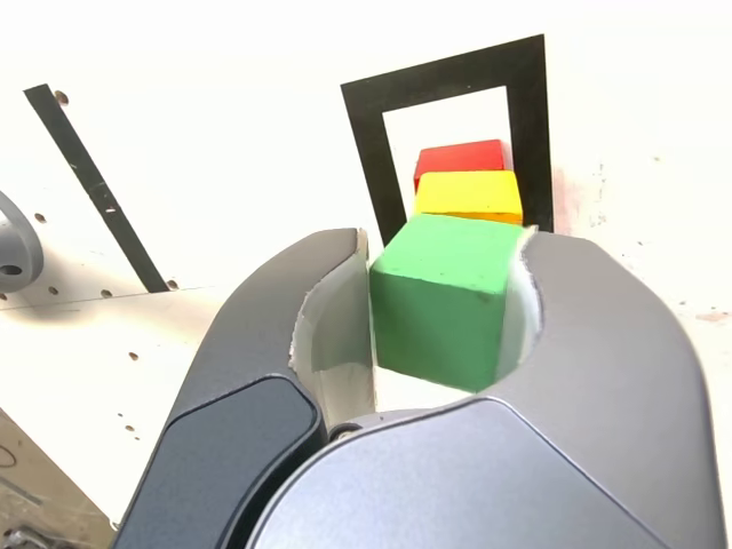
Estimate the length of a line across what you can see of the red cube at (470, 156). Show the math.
Actual size ≈ 4.4 cm
Opposite edges: (415, 171), (502, 149)
Size in the image = √((502 - 415)² + (171 - 149)²) = 90 px
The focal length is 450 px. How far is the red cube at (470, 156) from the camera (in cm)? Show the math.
Distance from the camera = focal length × actual size / size in the image = 450 × 4.4 / 90 = 22.0 cm
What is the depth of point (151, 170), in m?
0.278
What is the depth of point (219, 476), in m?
0.061
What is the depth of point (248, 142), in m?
0.255
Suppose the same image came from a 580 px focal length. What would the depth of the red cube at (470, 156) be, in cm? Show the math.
Distance from the camera = focal length × actual size / size in the image = 580 × 4.4 / 90 = 28.4 cm
